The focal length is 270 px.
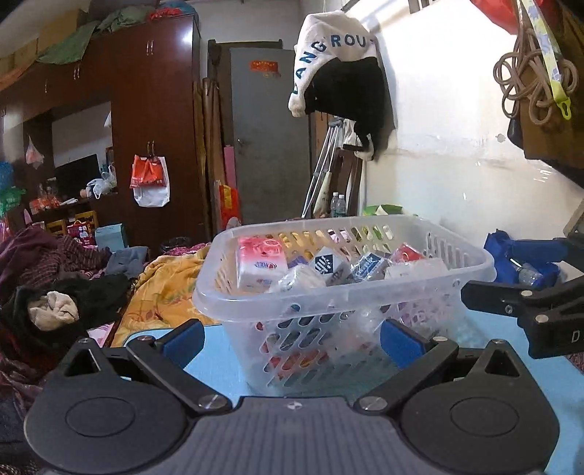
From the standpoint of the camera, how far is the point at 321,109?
116.5 cm

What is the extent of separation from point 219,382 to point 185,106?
232.3cm

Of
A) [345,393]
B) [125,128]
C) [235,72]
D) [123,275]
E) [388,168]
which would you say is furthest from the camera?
[235,72]

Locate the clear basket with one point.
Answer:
(364, 288)

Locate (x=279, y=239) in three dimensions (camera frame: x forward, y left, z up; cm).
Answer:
(35.7, 1.6, 2.6)

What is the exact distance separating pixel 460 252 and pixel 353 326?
0.166 m

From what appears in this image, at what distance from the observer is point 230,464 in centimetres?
4.2

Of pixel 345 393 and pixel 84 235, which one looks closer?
pixel 345 393

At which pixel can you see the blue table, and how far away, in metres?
[219,365], 0.291 metres

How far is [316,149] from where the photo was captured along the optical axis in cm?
263.5

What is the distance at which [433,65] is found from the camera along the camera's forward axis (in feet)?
2.523

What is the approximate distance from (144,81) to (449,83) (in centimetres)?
227.6

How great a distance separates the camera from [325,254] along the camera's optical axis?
299mm

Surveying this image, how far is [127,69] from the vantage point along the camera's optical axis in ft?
5.306

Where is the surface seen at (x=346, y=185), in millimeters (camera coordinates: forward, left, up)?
(1684, -356, 474)

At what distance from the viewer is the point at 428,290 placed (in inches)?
7.73

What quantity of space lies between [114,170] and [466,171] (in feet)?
8.336

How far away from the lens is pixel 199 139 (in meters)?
2.144

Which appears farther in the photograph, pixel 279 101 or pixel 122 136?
pixel 279 101
